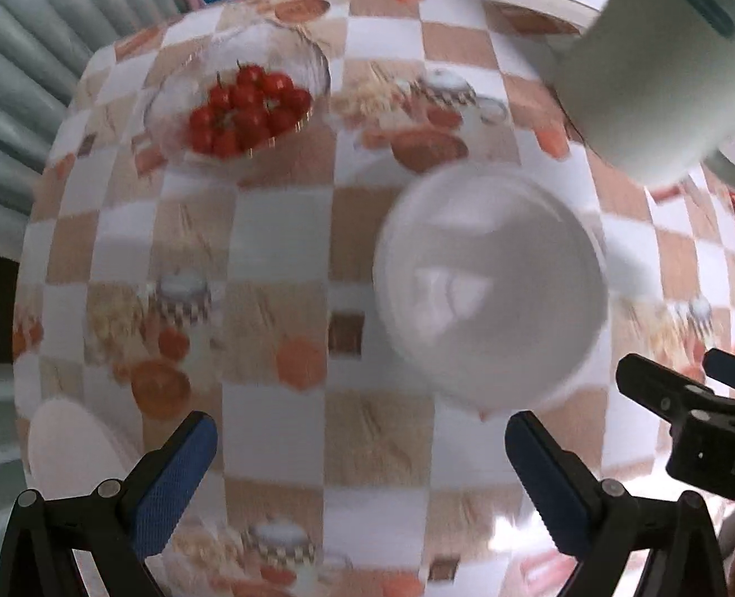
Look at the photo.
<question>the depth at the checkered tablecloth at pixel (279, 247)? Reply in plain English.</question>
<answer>The checkered tablecloth at pixel (279, 247) appears at a camera distance of 21.8 cm.</answer>
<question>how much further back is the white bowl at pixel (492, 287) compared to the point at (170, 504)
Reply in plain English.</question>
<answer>Relative to the point at (170, 504), the white bowl at pixel (492, 287) is further back by 14.7 cm.</answer>
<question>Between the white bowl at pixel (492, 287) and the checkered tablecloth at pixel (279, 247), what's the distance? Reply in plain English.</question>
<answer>From the white bowl at pixel (492, 287) to the checkered tablecloth at pixel (279, 247) it is 14.1 cm.</answer>
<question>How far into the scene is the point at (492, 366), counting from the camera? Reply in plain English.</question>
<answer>The point at (492, 366) appears at a camera distance of 19.0 cm.</answer>
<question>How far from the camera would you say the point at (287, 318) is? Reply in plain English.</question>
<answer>The camera is separated from the point at (287, 318) by 21.1 cm.</answer>
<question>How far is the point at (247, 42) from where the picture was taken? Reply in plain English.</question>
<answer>The depth of the point at (247, 42) is 19.6 cm.</answer>
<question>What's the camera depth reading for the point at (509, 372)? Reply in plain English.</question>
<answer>Looking through the camera, the point at (509, 372) is about 18.3 cm away.</answer>
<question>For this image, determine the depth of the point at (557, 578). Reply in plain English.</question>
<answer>The point at (557, 578) has a depth from the camera of 18.2 cm.</answer>
